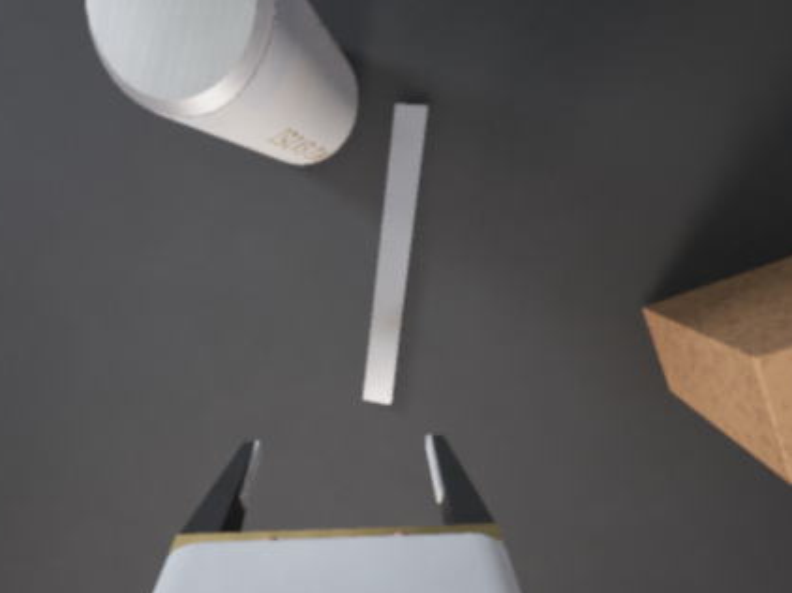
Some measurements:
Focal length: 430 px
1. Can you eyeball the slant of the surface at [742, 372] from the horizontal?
Around 90 degrees
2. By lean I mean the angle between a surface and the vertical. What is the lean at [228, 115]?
Around 0 degrees
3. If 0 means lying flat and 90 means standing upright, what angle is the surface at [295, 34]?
Around 90 degrees
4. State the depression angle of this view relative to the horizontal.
Around 78 degrees
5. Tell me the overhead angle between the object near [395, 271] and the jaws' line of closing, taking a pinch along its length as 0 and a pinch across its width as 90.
Around 82 degrees
